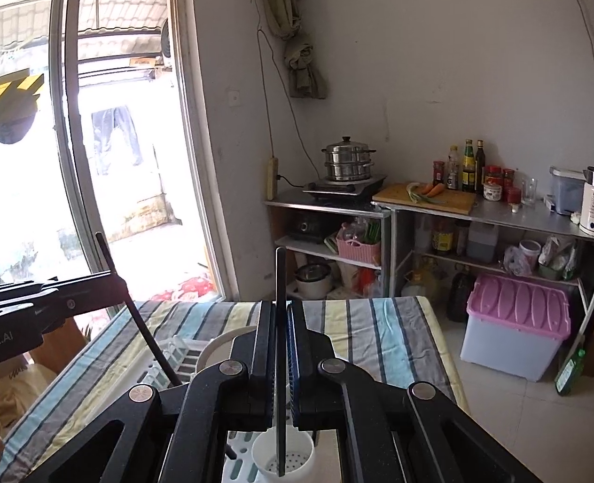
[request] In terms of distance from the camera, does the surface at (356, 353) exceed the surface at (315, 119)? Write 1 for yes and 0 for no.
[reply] 0
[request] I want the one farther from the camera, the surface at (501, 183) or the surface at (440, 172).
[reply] the surface at (440, 172)
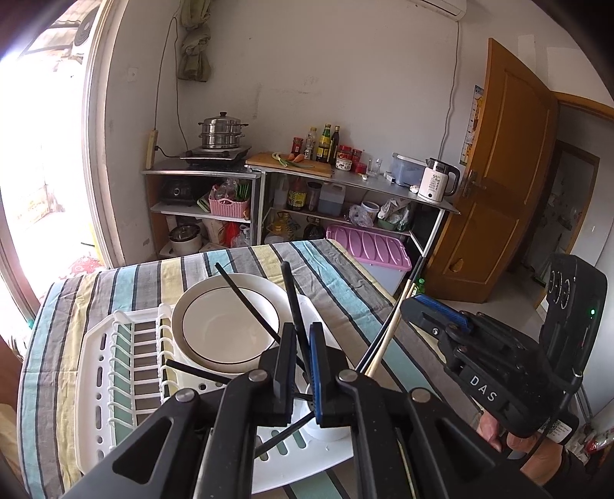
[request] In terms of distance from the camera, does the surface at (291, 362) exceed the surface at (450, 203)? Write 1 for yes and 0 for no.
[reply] 0
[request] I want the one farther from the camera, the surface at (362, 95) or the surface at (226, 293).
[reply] the surface at (362, 95)
